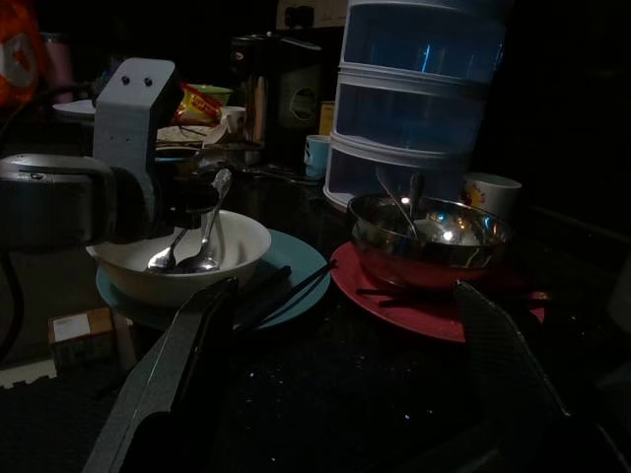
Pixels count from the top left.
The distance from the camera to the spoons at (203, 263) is 36.3 centimeters.
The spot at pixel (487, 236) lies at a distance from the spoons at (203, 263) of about 27.8 centimeters.
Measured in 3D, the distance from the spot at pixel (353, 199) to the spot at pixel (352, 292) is 11.3 centimeters.
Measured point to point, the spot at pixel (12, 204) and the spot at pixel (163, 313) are 14.2 centimeters apart.
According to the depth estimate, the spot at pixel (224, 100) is 121.0 centimeters from the camera.
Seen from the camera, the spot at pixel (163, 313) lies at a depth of 31.1 centimeters.
